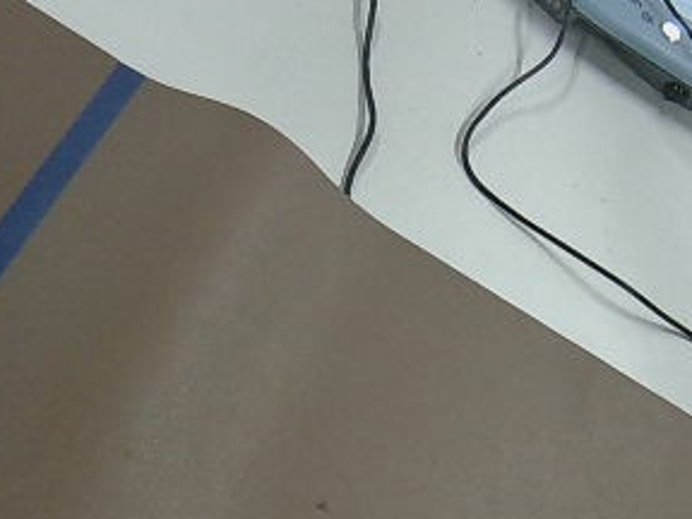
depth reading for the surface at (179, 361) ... 13 inches
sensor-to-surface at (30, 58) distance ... 15 inches
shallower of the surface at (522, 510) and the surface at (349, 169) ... The surface at (522, 510)
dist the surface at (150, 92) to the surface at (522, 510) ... 8 inches
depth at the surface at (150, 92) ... 16 inches
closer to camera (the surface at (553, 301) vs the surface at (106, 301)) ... The surface at (106, 301)
